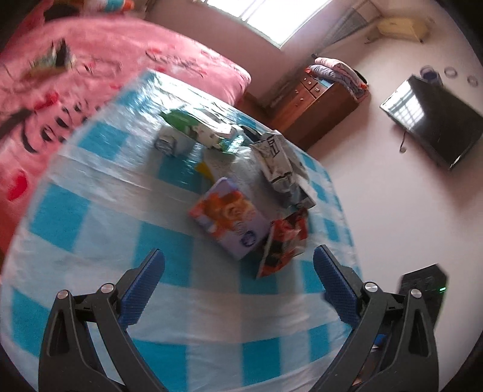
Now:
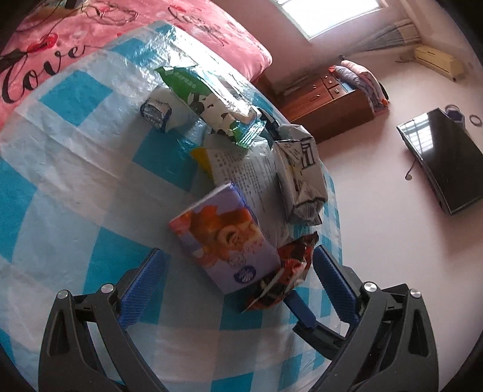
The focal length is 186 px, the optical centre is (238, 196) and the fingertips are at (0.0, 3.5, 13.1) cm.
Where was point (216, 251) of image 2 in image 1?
[224, 223]
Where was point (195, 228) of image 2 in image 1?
[207, 211]
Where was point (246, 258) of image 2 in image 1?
[246, 225]
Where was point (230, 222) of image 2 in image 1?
[229, 201]
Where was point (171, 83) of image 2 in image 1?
[171, 122]
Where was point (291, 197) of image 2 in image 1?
[268, 178]
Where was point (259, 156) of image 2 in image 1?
[245, 159]
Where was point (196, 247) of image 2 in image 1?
[210, 224]
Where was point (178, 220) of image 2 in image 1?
[195, 208]
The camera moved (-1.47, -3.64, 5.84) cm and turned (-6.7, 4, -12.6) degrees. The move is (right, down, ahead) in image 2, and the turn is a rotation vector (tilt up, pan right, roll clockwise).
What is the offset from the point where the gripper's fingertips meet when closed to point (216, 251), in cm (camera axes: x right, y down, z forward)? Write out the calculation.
Match in image 1: (224, 223)
Lens distortion: small
Without the rotation = (224, 223) rotated by (6.7, -4, 12.6) degrees = (208, 196)
Parallax in y = 196 - 251 = -55 px
Pixels from centre = 196 - 196 = 0 px
Depth = (focal length * move down - pixels from centre * move ahead) / parallax = (186 * (-3.64) - 0 * 5.84) / (-55) = (-677.04 - 0) / (-55) = -677.04 / (-55) = 12.3 cm
Right of the camera = (x - centre x) * depth / focal length = (216 - 238) * 12.3 / 186 = -1.5 cm
Down from the camera = (y - centre y) * depth / focal length = (251 - 196) * 12.3 / 186 = 3.6 cm
From the fingertips = (right, down, depth) - fingertips = (-1.5, 3.6, 12.3) - (0.0, 3.5, 13.1) = (-1.5, 0.1, -0.8) cm
Between the fingers? yes
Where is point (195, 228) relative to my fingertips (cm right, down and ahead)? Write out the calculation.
Match in image 1: (207, 211)
Lens distortion: small
Without the rotation = (207, 211) rotated by (6.7, -4, 12.6) degrees = (193, 181)
Parallax in y = 181 - 228 = -47 px
Pixels from centre = 181 - 196 = -15 px
Depth = (focal length * move down - pixels from centre * move ahead) / parallax = (186 * (-3.64) - (-15) * 5.84) / (-47) = (-677.04 - (-87.6)) / (-47) = -589.44 / (-47) = 12.5 cm
Right of the camera = (x - centre x) * depth / focal length = (195 - 238) * 12.5 / 186 = -2.9 cm
Down from the camera = (y - centre y) * depth / focal length = (228 - 196) * 12.5 / 186 = 2.2 cm
From the fingertips = (right, down, depth) - fingertips = (-2.9, 2.2, 12.5) - (0.0, 3.5, 13.1) = (-2.9, -1.3, -0.6) cm
Between the fingers? maybe
